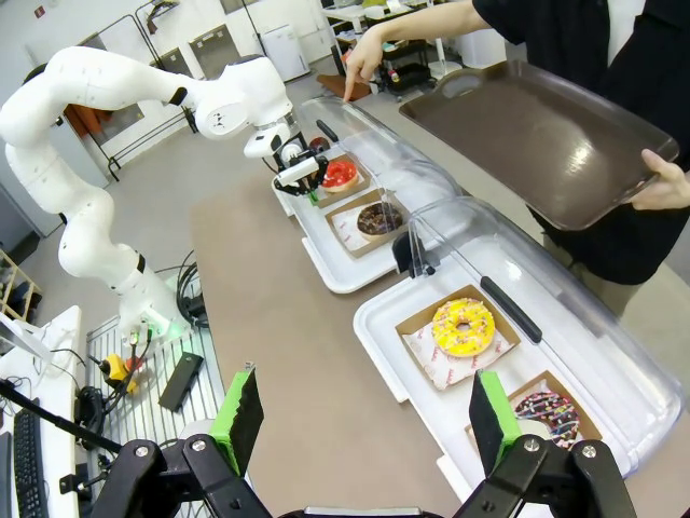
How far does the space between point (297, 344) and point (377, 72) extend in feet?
9.666

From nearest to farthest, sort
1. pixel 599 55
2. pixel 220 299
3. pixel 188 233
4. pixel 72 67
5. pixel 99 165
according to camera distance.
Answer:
pixel 599 55 → pixel 72 67 → pixel 220 299 → pixel 188 233 → pixel 99 165

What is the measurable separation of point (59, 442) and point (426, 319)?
95.0 cm

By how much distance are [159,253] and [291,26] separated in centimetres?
268.9

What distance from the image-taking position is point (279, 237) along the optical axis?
0.848m

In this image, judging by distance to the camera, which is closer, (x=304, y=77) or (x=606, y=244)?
(x=606, y=244)

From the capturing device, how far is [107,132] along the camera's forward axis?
3.443 m

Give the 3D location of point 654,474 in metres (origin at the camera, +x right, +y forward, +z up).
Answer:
(0.415, 0.350, -0.276)

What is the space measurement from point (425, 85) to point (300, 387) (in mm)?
3014

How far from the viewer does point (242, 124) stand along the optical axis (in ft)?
2.190

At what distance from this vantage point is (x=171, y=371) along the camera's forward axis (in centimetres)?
88.1

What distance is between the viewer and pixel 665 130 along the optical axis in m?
0.360

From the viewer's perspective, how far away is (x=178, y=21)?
10.042 feet

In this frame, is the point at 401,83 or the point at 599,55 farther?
the point at 401,83

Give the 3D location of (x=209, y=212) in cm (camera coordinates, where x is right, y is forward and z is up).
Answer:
(-36.6, 100.5, 15.2)

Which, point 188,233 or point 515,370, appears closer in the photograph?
point 515,370

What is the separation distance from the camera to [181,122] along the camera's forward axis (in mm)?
3805

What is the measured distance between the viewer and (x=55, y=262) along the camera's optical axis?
3036mm

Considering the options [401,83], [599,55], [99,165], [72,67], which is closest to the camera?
[599,55]

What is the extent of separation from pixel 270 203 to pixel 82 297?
2.449m

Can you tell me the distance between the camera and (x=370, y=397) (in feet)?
1.846

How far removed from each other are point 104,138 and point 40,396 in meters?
3.577

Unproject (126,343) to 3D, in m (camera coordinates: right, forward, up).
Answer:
(-0.576, 0.908, -0.197)
